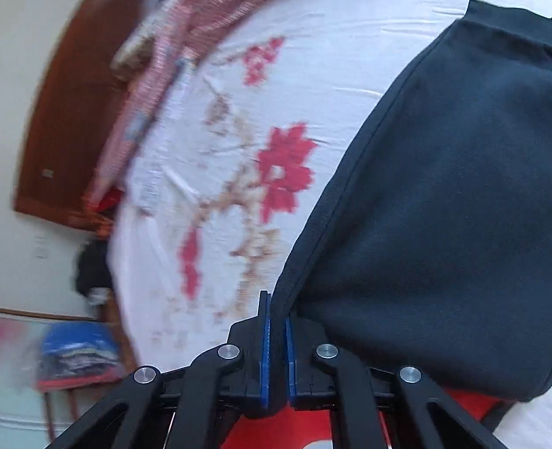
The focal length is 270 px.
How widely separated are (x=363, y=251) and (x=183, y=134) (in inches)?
21.30

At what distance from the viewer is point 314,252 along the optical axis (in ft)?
0.339

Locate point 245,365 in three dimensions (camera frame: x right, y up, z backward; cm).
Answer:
(-0.9, -4.1, -7.0)

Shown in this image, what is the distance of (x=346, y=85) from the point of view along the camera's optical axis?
24.2 cm

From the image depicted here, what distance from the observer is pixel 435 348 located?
105mm

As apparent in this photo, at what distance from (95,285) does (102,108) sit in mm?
983

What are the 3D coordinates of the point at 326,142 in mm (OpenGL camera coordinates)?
(50, 81, -253)

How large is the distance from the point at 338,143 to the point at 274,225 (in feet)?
0.360

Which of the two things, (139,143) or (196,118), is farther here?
(139,143)

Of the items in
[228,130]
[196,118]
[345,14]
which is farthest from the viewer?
[196,118]

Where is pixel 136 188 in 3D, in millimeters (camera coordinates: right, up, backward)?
(-434, 115, -752)

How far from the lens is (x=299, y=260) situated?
0.104 metres

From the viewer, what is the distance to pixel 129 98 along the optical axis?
3.006ft

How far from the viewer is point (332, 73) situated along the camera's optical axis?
258mm

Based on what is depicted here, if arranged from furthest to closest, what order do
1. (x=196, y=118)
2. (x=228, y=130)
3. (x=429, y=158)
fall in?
(x=196, y=118) → (x=228, y=130) → (x=429, y=158)

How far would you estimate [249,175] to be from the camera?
0.340 metres

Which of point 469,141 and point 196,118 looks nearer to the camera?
point 469,141

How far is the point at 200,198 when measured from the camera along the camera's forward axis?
0.433 metres

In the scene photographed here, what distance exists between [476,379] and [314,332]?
3.78 inches

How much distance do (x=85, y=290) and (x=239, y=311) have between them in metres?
1.434

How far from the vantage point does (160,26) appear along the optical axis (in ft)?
2.272

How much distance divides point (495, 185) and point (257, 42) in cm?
44.2

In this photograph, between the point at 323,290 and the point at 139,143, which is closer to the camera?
the point at 323,290
